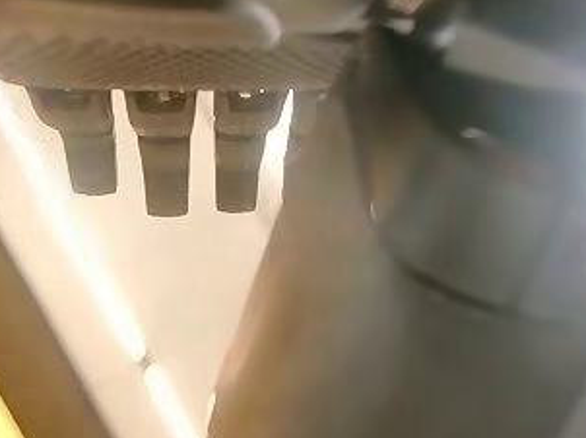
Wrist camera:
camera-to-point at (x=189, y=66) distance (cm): 7.4
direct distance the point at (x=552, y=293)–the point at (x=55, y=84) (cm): 6.7
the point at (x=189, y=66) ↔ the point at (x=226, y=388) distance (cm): 4.1
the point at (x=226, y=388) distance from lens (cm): 7.5
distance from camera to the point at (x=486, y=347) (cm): 5.8
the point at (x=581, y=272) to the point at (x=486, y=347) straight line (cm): 1.1
